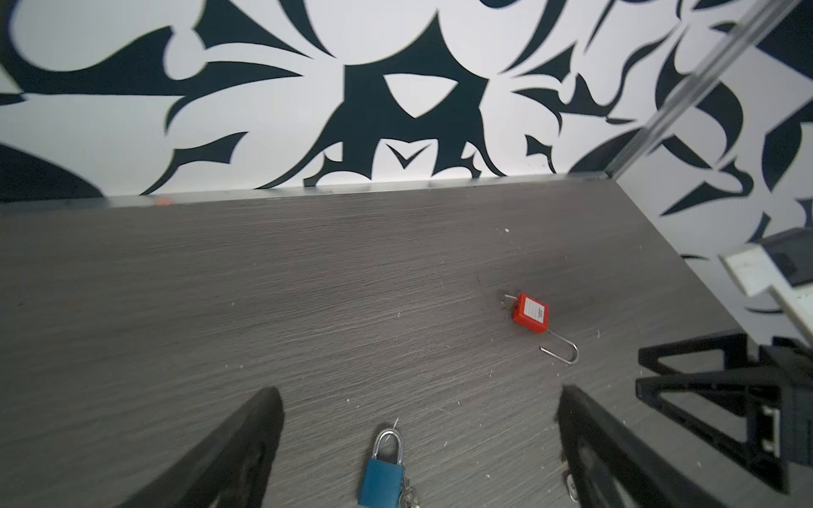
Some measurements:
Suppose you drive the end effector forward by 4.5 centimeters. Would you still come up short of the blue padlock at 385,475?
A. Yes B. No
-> A. Yes
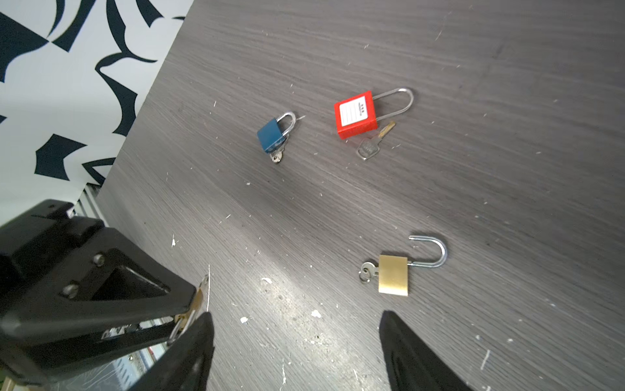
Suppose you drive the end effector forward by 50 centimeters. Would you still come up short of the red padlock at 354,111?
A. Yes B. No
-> B. No
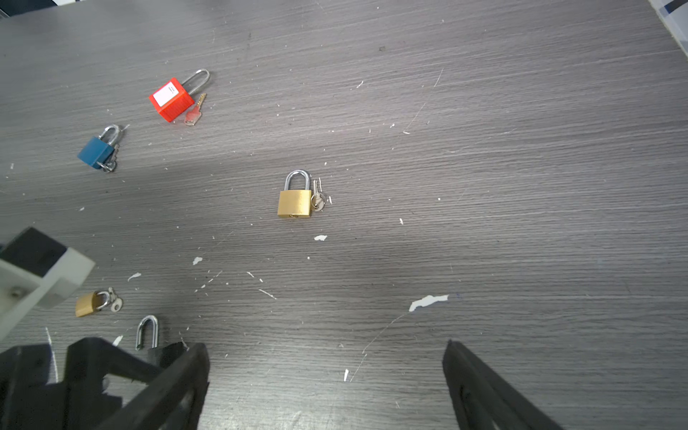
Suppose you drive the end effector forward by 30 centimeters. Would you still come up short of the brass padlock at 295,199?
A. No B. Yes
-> A. No
